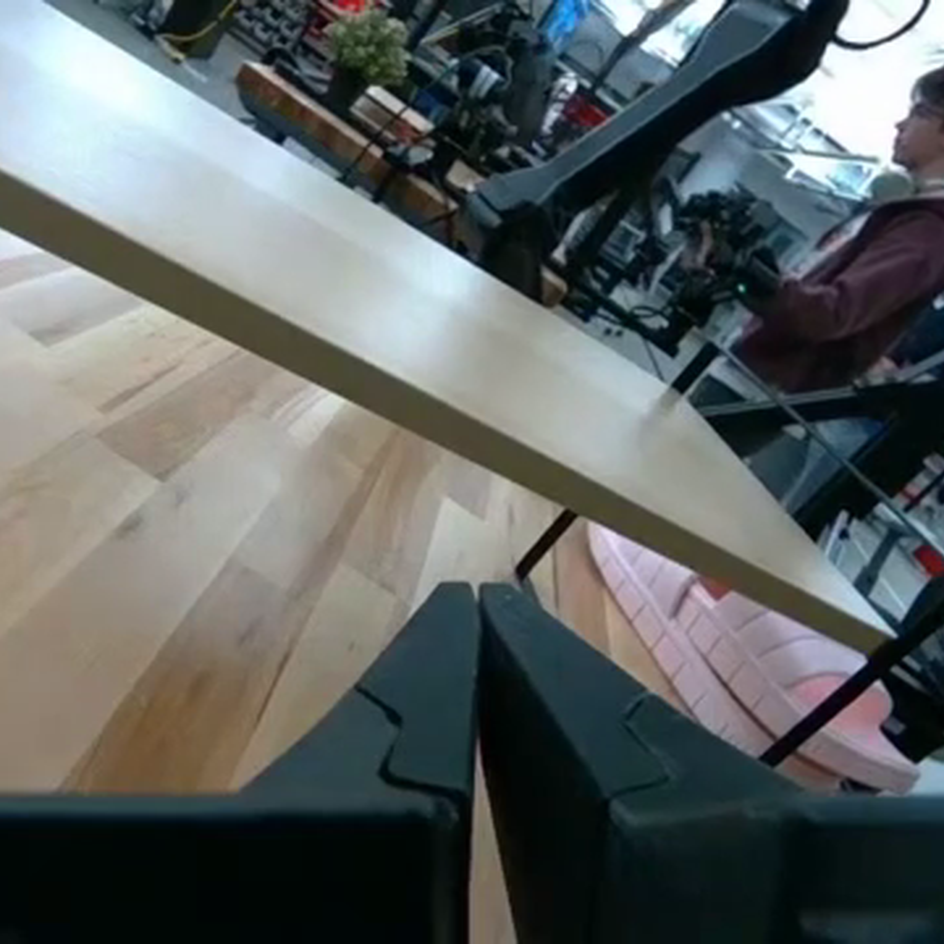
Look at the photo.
### Lining up with the pink slide — what's the left/right and up/down move for the gripper? Roughly is fine.
19 cm right / 21 cm down

### How far forward until the jaws are level with the pink slide? Roughly is fine.
32 cm

